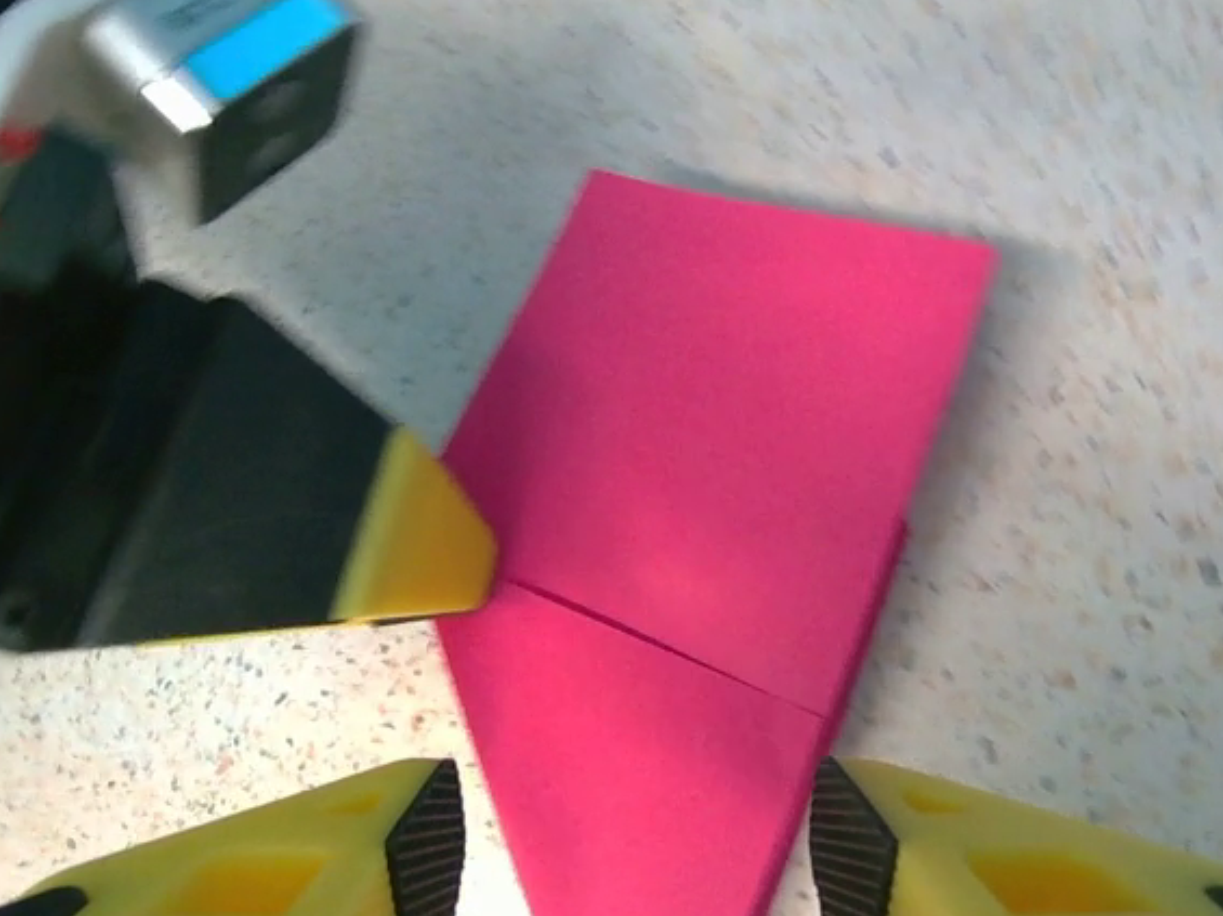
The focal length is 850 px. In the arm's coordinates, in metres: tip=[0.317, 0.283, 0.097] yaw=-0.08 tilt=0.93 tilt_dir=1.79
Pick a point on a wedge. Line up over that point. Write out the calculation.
Wedge: pixel (708, 501)
Spot straight below the gripper: (786, 823)
Error right in the image ~ -0.009 m
Error up in the image ~ 0.061 m
Image right, in the arm's axes = (cos(yaw), sin(yaw)) = (cos(-0.08), sin(-0.08)) = (0.997, -0.080)
Image up, in the arm's axes = (-sin(yaw), cos(yaw)) = (0.080, 0.997)
Move = error right * image right + error up * image up = -0.009 * (0.997, -0.080) + 0.061 * (0.080, 0.997) = (-0.004, 0.062) m
Target = tip + move = (0.317, 0.283) + (-0.004, 0.062) = (0.313, 0.345) m
Length of the move = sqrt((-0.004)**2 + 0.062**2) = 0.062 m
Lined up to begin with (within 0.02 m)? 0.062 >= 0.02, so no
